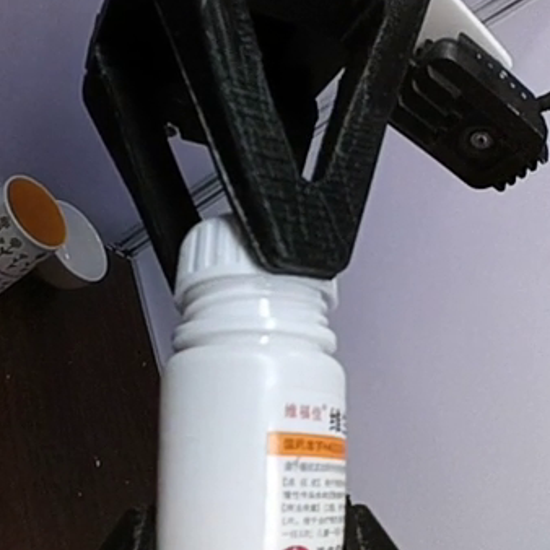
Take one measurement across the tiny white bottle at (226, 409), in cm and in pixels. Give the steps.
True size ≈ 2.9 cm
Opposite edges: (162, 408), (344, 413)
Size in pixels = √((344 − 162)² + (413 − 408)²) = 182 px
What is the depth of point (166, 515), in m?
0.076
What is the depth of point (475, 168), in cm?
17.2
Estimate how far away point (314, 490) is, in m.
0.075
